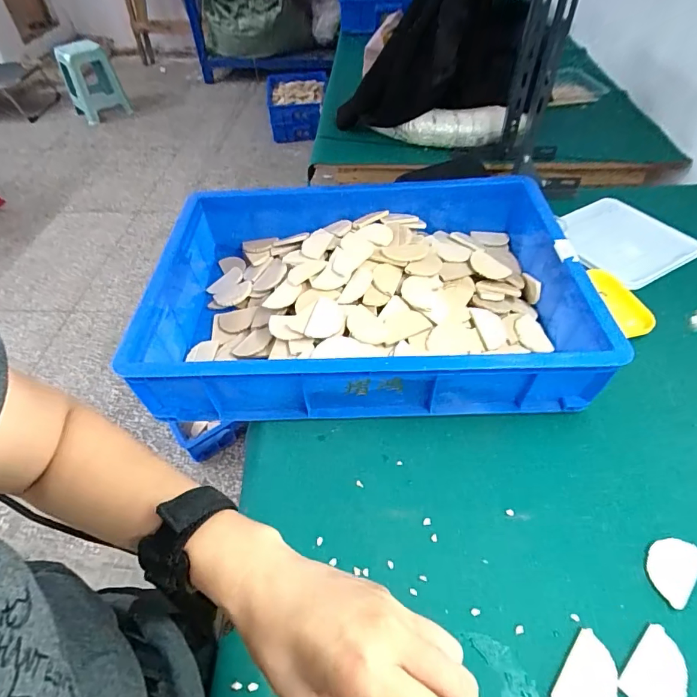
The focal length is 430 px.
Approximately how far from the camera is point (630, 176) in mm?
1064

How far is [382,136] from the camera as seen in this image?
1.136 m

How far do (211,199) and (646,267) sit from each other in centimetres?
77.2

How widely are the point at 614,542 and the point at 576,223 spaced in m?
0.581

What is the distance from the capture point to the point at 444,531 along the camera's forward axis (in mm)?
486

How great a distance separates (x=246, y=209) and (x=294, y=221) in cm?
8.9

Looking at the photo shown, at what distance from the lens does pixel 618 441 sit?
0.553 m

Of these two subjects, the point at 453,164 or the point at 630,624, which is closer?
the point at 630,624

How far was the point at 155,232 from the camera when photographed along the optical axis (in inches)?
87.59

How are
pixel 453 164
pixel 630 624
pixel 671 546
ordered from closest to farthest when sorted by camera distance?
pixel 630 624
pixel 671 546
pixel 453 164

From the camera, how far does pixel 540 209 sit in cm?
77.2

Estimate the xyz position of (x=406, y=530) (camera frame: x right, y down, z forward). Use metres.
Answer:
(0.066, 0.206, 0.489)

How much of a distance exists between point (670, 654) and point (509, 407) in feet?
0.930

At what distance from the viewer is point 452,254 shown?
2.400 feet

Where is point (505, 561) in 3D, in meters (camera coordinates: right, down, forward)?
(0.169, 0.229, 0.464)

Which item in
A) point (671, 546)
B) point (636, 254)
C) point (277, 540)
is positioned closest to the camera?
point (277, 540)

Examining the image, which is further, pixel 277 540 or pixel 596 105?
pixel 596 105

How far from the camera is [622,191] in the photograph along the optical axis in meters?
1.015

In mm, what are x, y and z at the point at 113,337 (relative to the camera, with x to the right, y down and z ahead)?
(-978, -46, 1796)

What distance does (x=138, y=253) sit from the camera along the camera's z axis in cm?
211.7

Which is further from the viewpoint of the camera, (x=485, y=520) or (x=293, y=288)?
(x=293, y=288)

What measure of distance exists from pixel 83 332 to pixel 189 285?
1.308m

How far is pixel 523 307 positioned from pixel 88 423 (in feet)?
2.024
